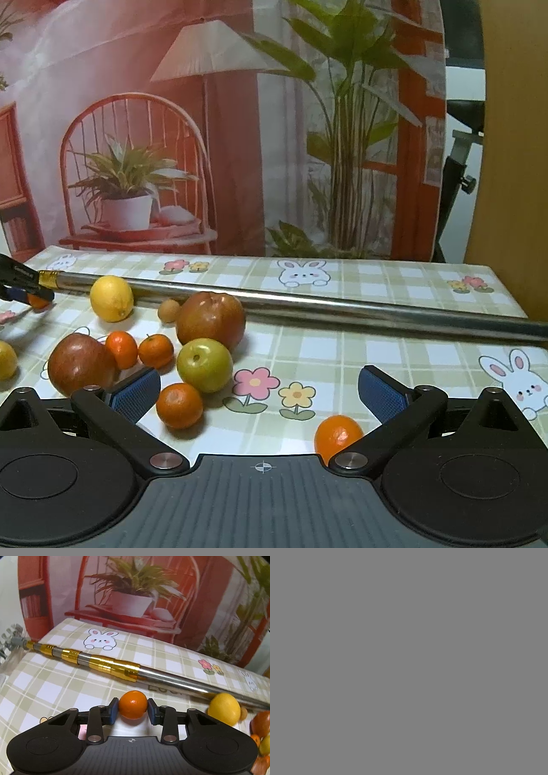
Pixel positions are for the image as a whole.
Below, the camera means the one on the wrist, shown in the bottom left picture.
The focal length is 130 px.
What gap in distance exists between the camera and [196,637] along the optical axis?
0.49m

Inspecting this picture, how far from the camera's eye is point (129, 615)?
1.451ft

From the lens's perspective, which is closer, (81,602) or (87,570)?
(87,570)

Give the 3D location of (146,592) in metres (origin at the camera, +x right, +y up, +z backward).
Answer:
(0.041, 0.245, -0.380)

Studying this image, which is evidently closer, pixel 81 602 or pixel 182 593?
pixel 182 593

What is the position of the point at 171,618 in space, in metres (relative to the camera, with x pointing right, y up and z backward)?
(0.137, 0.179, -0.445)

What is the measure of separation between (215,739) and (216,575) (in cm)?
49.6

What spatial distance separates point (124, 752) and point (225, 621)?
0.58 m

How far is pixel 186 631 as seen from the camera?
18.94 inches

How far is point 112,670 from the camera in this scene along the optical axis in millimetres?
194

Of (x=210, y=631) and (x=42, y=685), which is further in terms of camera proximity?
(x=210, y=631)

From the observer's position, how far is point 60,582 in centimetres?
33.3

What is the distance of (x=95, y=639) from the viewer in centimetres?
27.0

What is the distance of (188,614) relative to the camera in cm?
42.6

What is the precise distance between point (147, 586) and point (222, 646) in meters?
0.43

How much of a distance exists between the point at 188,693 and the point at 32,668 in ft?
0.92

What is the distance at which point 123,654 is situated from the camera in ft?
0.83
